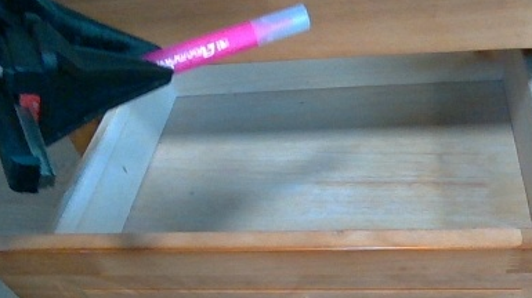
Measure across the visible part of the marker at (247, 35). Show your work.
Real span ≈ 8.3 cm
Edge pixels: (162, 64), (308, 16)
Span in the image = √((308 - 162)² + (64 - 16)²) = 154 px
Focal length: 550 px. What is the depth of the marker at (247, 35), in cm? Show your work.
Depth = focal length · real span / span in the image = 550 · 8.3 / 154 = 29.6 cm
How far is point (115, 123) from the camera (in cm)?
45.5
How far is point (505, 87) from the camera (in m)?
0.512
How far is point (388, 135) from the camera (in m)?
0.503
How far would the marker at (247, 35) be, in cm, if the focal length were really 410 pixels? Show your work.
Depth = focal length · real span / span in the image = 410 · 8.3 / 154 = 22.1 cm
